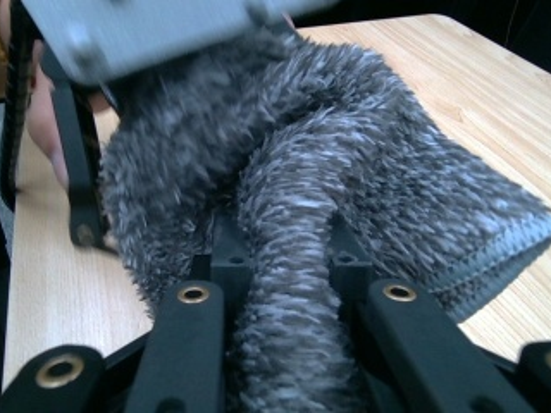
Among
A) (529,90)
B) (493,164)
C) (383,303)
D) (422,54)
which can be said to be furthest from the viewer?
(422,54)

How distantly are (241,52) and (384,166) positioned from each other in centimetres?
4.5

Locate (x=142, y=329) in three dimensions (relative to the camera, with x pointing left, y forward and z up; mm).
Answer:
(79, 214, -73)

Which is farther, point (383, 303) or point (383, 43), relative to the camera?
point (383, 43)

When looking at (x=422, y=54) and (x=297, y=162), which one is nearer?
(x=297, y=162)

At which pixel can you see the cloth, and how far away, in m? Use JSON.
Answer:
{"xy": [309, 197], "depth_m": 0.086}

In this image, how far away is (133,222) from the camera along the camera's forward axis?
8.9 cm

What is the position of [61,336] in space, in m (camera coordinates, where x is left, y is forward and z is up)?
(0.123, 0.205, -0.075)

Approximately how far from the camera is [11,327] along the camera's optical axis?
0.669 feet

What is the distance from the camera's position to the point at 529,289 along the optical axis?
0.265 meters

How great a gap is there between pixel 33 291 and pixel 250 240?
0.204 metres

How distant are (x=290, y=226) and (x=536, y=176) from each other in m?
0.351

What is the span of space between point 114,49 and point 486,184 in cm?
9.6

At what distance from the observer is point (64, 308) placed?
0.216 m

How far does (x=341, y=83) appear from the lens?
0.304ft

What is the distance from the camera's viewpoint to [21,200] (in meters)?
0.267

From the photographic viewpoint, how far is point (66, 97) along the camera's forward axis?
0.357 ft

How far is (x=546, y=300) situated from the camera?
0.856ft
